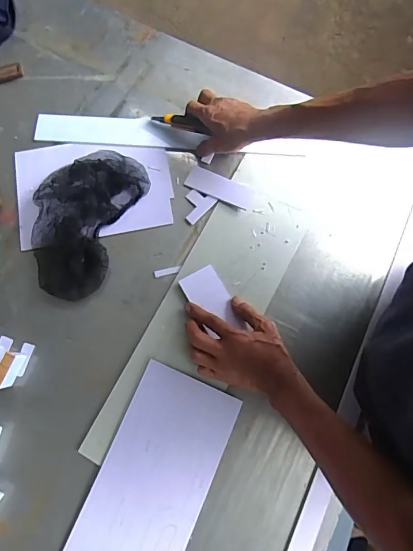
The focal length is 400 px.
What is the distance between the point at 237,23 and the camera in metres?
1.612

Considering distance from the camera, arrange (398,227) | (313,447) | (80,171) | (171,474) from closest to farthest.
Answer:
(313,447), (171,474), (80,171), (398,227)

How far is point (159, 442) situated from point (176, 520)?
0.095 meters

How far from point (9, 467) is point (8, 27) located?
28.31 inches

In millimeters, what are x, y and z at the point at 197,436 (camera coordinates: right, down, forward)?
(-16, 216, 558)

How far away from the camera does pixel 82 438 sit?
0.546m

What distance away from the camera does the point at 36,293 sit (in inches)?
22.59

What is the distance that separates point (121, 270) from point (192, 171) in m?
0.198

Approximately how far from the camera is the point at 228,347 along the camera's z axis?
1.744ft

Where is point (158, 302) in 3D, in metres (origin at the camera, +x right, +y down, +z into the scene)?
(-0.074, 0.038, 0.593)

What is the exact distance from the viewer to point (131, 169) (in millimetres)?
616

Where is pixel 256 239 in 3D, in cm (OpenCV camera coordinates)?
(7.4, -5.9, 62.0)

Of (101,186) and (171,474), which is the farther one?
(101,186)

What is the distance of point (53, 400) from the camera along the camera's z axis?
0.556m

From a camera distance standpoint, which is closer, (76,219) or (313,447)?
(313,447)

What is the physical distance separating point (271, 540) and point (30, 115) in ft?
2.378

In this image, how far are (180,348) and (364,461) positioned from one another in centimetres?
25.8

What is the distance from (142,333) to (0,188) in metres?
0.332

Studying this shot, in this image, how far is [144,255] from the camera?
600mm

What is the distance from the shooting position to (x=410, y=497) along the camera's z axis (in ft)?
1.294

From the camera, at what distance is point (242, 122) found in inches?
21.59

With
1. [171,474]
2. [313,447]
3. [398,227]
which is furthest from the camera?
[398,227]
